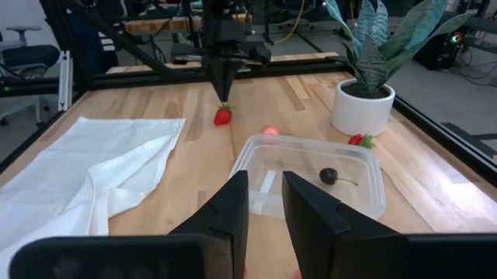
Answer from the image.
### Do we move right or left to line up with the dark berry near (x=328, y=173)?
right

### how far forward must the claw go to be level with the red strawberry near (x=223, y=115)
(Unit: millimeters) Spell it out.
three hundred eighty-four millimetres

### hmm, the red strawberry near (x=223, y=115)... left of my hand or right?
left

